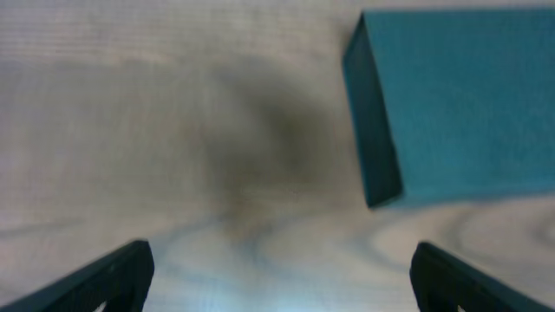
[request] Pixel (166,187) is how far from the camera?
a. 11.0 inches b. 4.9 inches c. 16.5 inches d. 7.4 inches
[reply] a
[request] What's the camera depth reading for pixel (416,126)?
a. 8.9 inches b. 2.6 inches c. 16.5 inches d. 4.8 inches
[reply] a
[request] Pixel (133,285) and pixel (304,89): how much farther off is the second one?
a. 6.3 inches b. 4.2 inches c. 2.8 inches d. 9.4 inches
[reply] d
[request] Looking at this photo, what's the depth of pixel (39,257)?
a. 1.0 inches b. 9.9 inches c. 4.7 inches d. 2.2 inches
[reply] b
